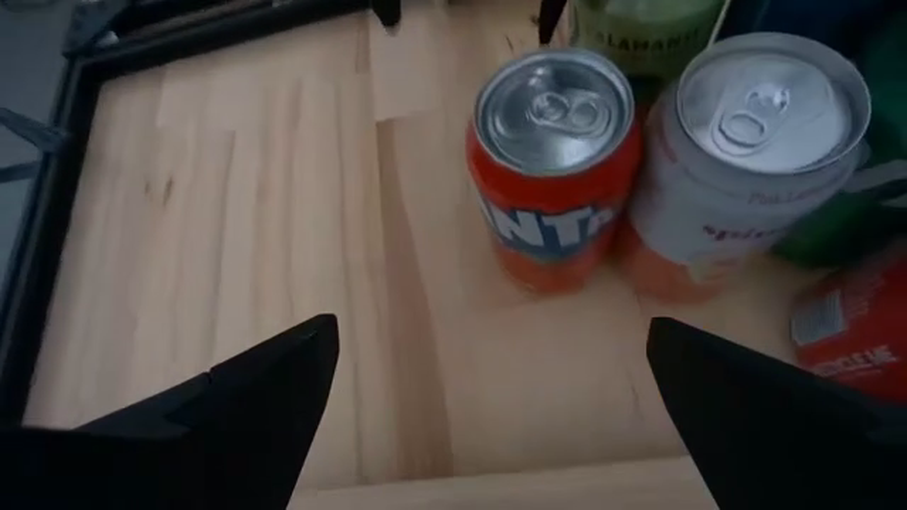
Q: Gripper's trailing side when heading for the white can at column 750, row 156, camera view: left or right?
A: Left
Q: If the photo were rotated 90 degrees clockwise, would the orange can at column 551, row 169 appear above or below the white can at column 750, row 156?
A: Above
